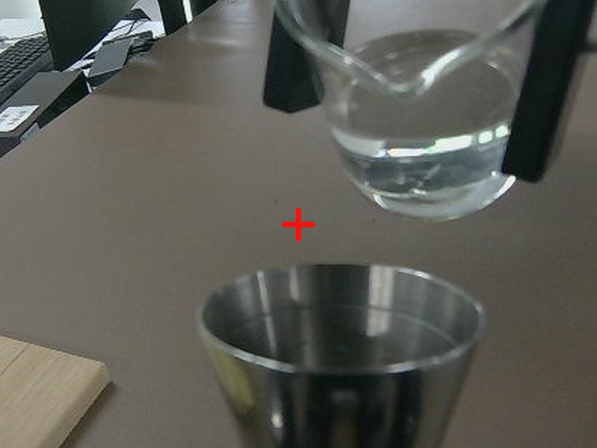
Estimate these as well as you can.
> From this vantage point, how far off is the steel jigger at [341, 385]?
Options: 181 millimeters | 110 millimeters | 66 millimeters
110 millimeters
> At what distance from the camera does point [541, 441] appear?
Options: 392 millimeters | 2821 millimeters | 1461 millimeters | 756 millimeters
392 millimeters
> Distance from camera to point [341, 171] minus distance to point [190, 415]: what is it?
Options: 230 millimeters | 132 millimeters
230 millimeters
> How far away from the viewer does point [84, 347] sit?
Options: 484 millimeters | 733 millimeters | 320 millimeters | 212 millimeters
484 millimeters
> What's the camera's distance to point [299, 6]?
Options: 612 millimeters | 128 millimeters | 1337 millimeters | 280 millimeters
128 millimeters
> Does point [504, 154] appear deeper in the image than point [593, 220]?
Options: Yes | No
No
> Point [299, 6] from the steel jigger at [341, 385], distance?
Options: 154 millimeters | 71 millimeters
71 millimeters
